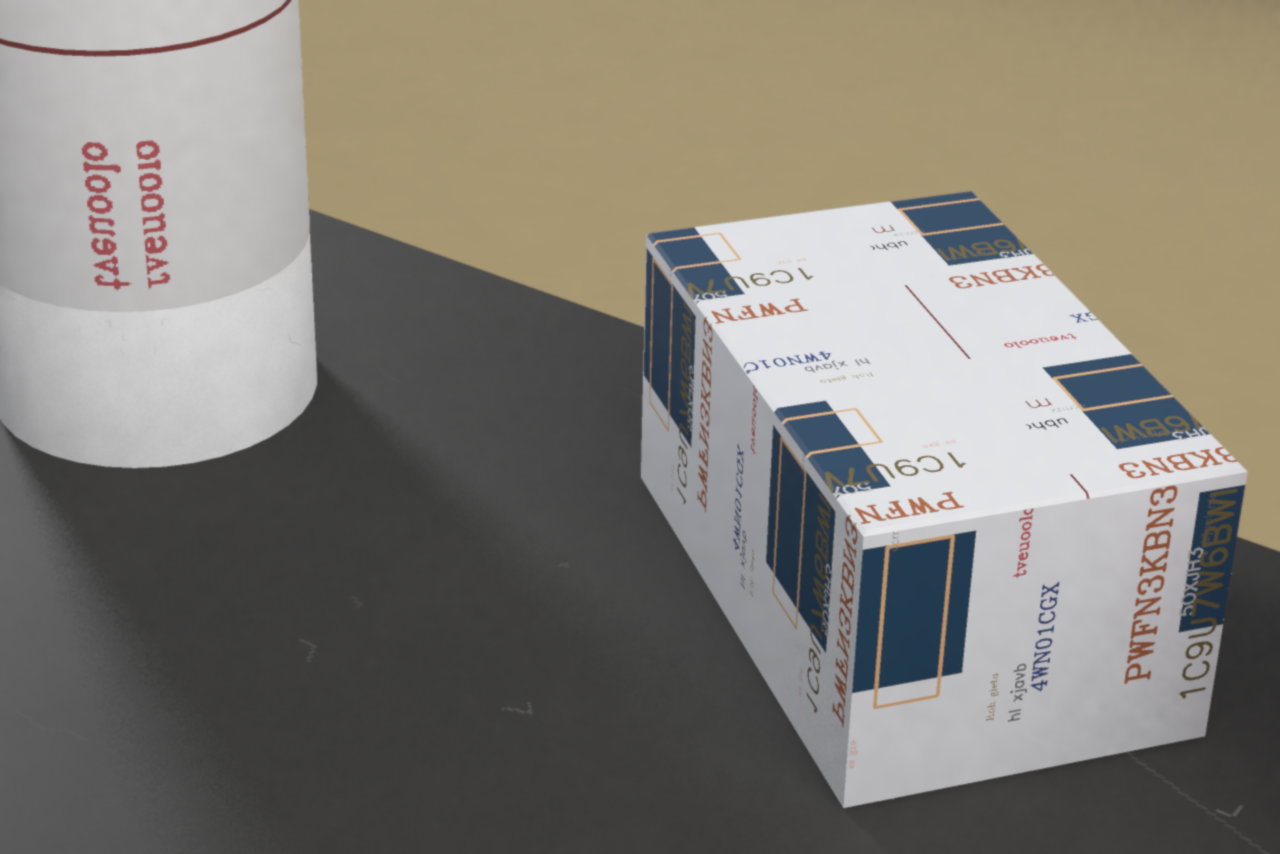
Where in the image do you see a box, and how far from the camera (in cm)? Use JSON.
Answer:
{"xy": [933, 494], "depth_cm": 47.5}

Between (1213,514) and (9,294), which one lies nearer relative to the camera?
(1213,514)

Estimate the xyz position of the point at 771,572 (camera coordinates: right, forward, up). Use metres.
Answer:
(0.026, 0.516, -0.028)

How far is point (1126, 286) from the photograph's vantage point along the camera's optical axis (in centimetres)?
260.9

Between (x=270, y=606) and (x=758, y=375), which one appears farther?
(x=270, y=606)

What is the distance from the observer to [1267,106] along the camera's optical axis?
2.993 meters

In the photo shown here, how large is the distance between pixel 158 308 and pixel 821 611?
0.174 meters

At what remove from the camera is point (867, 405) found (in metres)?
0.502

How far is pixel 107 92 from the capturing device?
0.549 meters

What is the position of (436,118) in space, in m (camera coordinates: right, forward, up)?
(-0.225, 2.922, 0.342)

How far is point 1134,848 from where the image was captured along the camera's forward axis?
1.603 ft

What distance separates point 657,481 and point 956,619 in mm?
117

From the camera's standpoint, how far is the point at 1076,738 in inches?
19.92

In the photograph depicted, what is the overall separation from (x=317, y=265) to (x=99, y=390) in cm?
10.8

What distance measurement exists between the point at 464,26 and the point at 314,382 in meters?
2.572

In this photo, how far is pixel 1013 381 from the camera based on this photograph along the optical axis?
511 millimetres

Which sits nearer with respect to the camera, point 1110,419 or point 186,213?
point 1110,419

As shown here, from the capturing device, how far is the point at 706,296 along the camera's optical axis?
1.767ft
